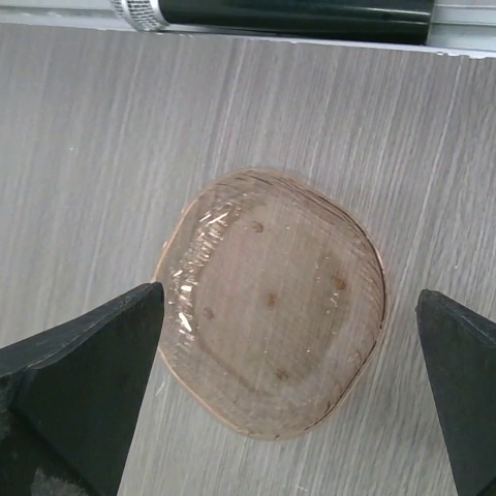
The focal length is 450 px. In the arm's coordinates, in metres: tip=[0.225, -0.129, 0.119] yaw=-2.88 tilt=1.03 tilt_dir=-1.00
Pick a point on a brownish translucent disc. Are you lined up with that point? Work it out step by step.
Brownish translucent disc: at (270, 276)
Where the gripper would land if lowered straight down: (379, 293)
Gap right in the image ≈ -0.068 m
Gap up in the image ≈ 0.010 m
Image right, in the arm's axes = (cos(yaw), sin(yaw)) = (cos(-2.88), sin(-2.88)) = (-0.966, -0.259)
Image up, in the arm's axes = (-sin(yaw), cos(yaw)) = (0.259, -0.966)
Move = gap right * image right + gap up * image up = -0.068 * (-0.966, -0.259) + 0.010 * (0.259, -0.966) = (0.068, 0.008) m
Goal = tip + move = (0.225, -0.129) + (0.068, 0.008) = (0.293, -0.121) m
Distance to move = sqrt(0.068^2 + 0.008^2) = 0.068 m
Lined up (within 0.02 m)? 0.068 >= 0.02, so no
